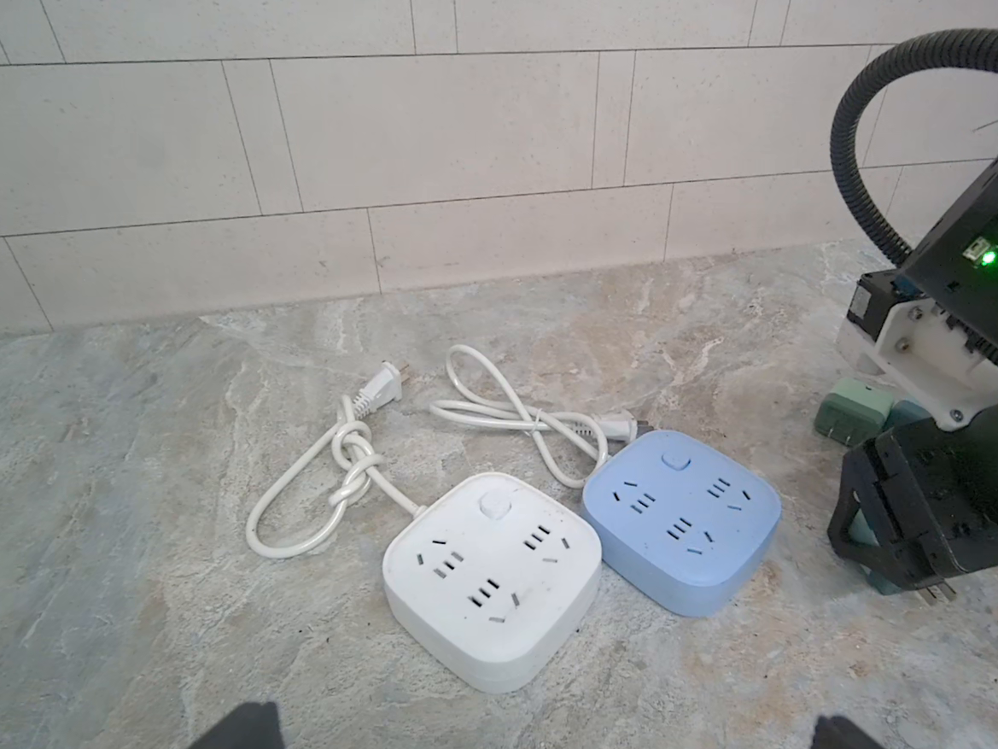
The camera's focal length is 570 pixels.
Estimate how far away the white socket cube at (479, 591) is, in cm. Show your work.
Actual size ≈ 10.1 cm
Edge pixels: (427, 650), (559, 501)
Apparent size = √((559 - 427)² + (650 - 501)²) = 199 px
Distance from the camera = focal length · actual size / apparent size = 570 · 10.1 / 199 = 28.9 cm
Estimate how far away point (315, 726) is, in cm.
26.5
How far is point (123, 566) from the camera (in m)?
0.329
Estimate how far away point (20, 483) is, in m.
0.376
